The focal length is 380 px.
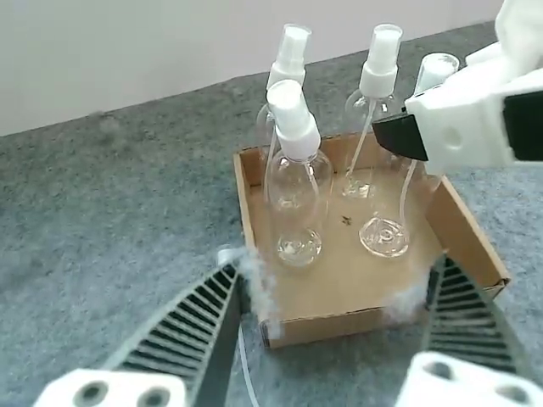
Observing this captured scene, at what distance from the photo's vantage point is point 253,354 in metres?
0.248

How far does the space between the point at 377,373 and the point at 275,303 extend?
0.257 ft

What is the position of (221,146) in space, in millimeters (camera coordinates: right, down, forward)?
(-50, -57, 387)

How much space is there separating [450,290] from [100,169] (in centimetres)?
34.7

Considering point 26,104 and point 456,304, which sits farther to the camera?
point 26,104

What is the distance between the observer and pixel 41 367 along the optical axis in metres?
0.249

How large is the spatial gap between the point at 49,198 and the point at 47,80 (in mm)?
135

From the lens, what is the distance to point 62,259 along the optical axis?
1.001 feet

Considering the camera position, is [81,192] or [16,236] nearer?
[16,236]

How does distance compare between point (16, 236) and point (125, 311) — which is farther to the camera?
point (16, 236)

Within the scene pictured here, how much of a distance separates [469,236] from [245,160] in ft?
0.580

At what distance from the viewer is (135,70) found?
1.380 feet

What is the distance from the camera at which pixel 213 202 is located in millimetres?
337

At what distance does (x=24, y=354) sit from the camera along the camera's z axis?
25.5cm

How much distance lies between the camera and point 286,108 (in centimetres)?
18.7

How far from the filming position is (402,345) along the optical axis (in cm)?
24.6

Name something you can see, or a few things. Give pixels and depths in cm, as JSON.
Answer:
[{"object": "shallow brown cardboard box", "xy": [339, 322], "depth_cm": 23.2}]

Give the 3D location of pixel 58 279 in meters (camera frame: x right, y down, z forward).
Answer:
(-0.162, 0.058, 0.293)
